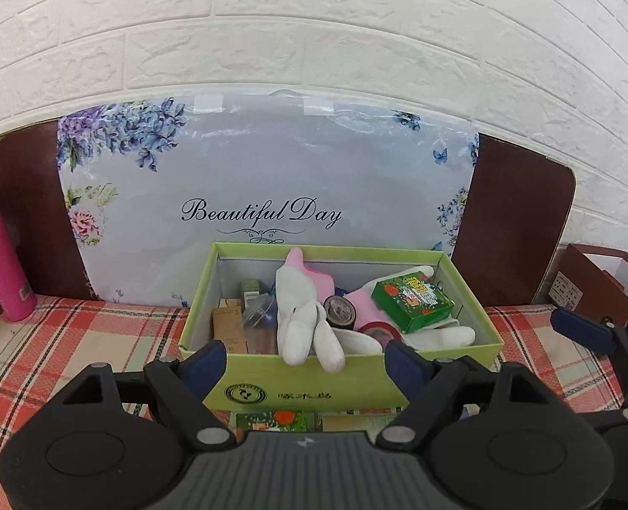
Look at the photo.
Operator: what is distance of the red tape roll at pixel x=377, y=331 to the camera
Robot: Along the camera's viewing axis, the red tape roll at pixel x=377, y=331 is 26.1 cm out.
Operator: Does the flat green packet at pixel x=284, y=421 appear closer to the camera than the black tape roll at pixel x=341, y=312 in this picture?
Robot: Yep
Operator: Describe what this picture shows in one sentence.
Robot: A black gripper with blue pads faces an open light green box holding white and pink gloves, rolls and small packages, on a plaid cloth in front of a floral sheet reading "Beautiful Day".
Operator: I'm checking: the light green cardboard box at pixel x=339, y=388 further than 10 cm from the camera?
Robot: Yep
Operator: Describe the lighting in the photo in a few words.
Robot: Bright, even indoor lighting.
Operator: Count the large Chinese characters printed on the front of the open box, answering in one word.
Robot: Three
